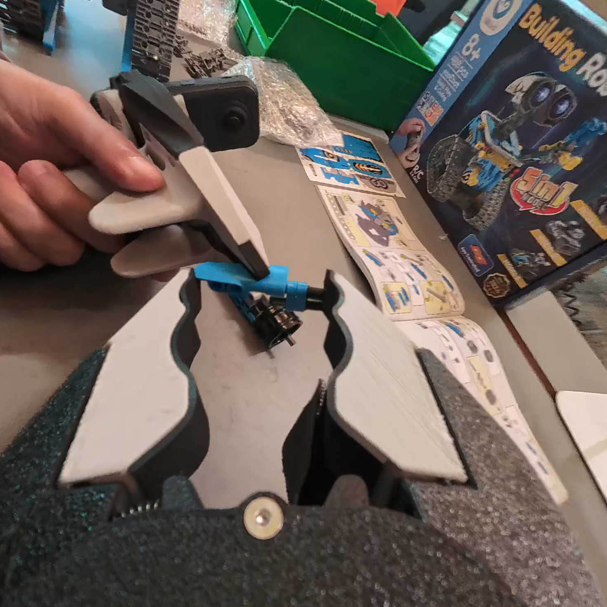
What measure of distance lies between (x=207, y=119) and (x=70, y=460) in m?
0.230

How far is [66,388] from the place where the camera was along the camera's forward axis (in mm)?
72

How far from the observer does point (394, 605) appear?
0.044 m

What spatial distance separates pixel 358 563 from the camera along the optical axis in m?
0.047

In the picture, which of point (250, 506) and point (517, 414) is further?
point (517, 414)

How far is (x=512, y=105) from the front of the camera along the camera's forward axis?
40.7cm

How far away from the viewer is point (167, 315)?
99mm

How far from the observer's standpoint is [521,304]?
468mm

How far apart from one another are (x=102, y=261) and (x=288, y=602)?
0.749 feet

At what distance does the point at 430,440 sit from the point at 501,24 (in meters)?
0.525

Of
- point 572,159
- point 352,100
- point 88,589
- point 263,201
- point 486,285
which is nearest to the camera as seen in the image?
point 88,589

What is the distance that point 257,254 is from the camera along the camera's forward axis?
5.19 inches

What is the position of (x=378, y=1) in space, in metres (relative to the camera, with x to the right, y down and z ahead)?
(0.129, -0.541, 0.619)

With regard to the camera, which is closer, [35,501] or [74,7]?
[35,501]

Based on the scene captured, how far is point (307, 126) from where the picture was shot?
0.387m

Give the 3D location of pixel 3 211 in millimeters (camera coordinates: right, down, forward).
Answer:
(-139, -42, 138)

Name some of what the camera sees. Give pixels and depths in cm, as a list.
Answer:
- small blue brick assembly (282, 283): 13.6 cm
- open instruction booklet (398, 254): 38.4 cm
- green bin (334, 53): 44.1 cm
- grey table (44, 322): 17.6 cm
- dark kit box (539, 134): 38.8 cm
- black hub (278, 322): 22.8 cm

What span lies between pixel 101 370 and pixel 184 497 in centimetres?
4.2
